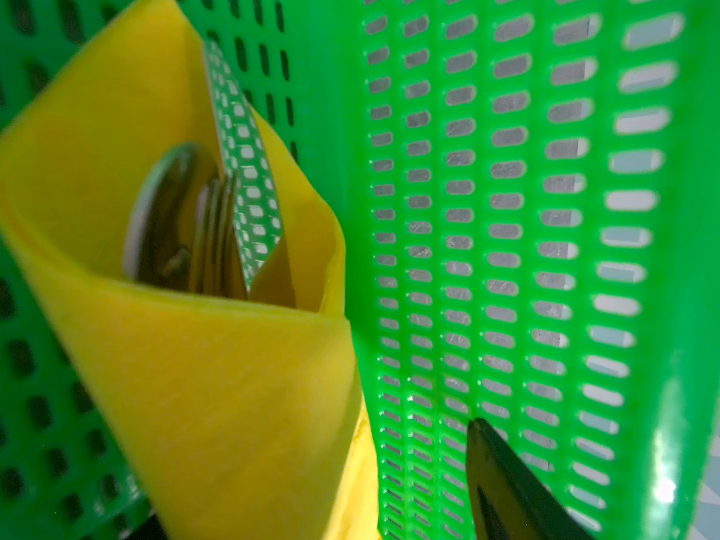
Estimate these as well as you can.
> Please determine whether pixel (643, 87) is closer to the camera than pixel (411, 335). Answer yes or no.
yes
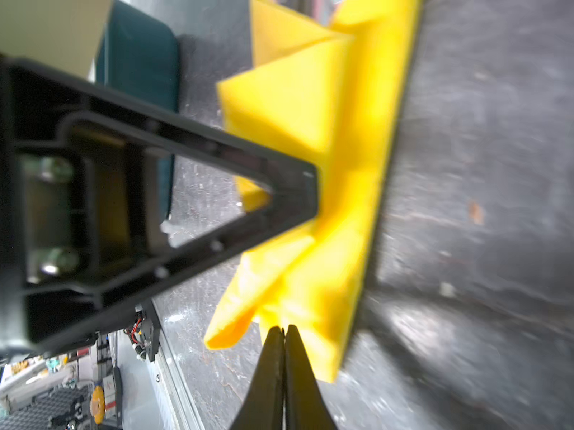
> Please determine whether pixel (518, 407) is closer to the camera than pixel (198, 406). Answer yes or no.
yes
